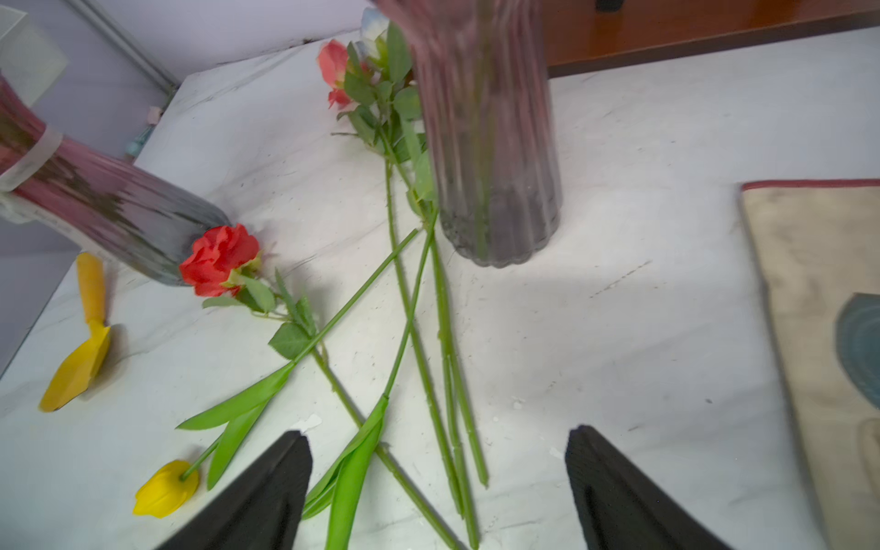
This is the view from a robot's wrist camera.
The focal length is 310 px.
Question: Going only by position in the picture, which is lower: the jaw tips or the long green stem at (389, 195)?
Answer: the jaw tips

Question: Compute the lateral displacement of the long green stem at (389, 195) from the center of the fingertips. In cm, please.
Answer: 5.2 left

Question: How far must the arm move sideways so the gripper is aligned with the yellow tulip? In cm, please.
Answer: 22.4 left

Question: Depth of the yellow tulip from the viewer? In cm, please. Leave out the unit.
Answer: 25.2

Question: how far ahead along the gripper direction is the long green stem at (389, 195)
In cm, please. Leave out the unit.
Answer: 27.0

